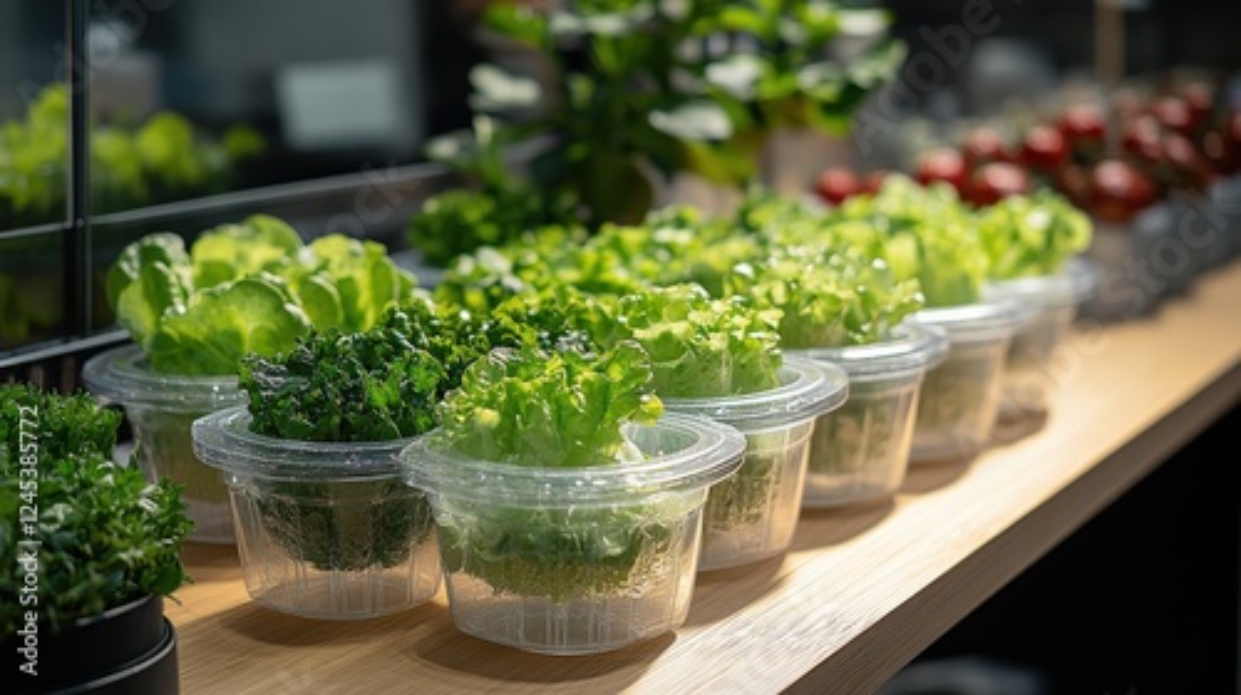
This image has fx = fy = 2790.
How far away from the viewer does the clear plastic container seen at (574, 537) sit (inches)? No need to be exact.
39in

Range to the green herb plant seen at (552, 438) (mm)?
984mm

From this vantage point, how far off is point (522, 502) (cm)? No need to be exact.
98cm

